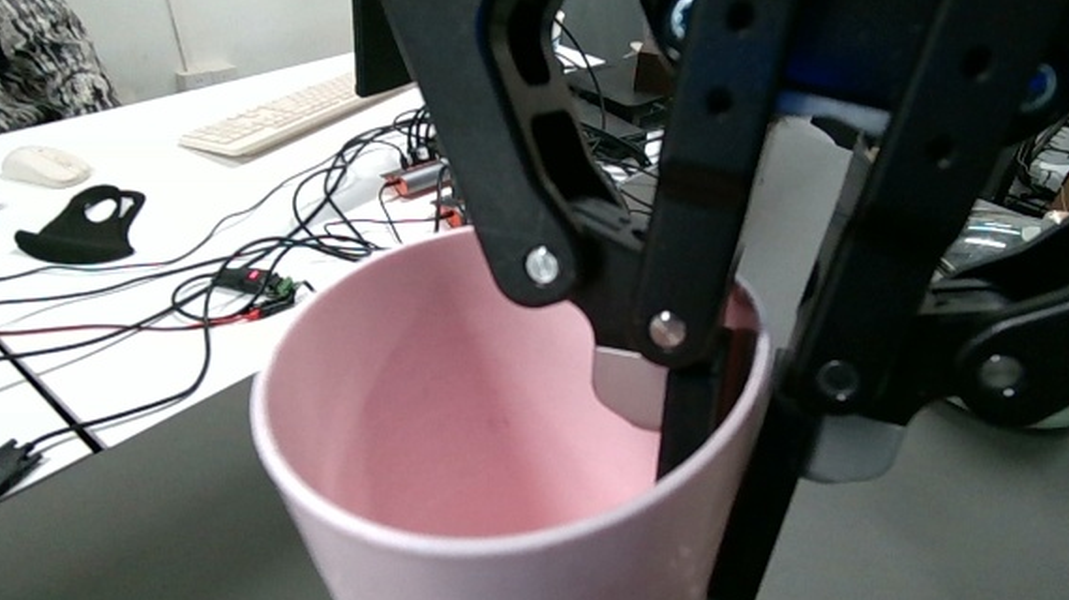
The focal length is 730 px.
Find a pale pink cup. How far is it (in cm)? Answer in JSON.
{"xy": [514, 572], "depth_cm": 7.6}
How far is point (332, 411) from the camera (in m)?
0.11
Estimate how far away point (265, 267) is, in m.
0.85
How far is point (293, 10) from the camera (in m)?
2.30
